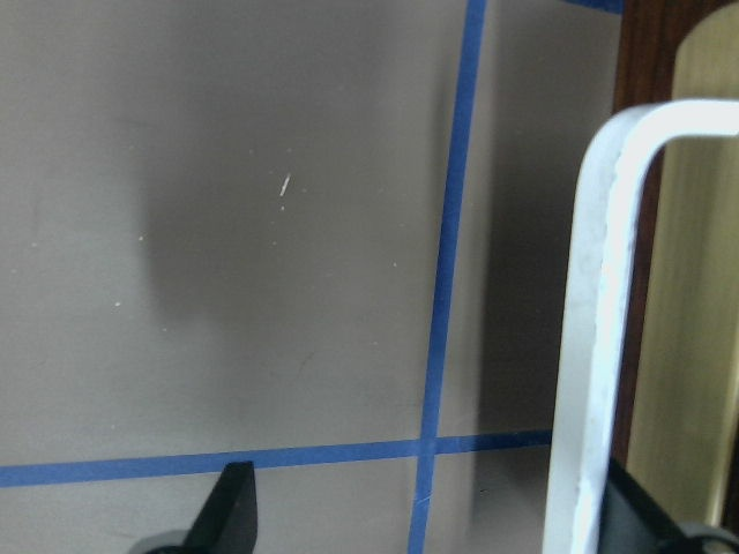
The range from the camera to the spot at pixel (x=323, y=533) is 0.289 metres.
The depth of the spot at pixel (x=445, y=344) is 0.289 metres.
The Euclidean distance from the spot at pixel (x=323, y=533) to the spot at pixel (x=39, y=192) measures 0.217 metres.
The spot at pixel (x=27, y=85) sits 0.210 metres from the camera.
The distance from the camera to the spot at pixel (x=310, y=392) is 0.271 metres.
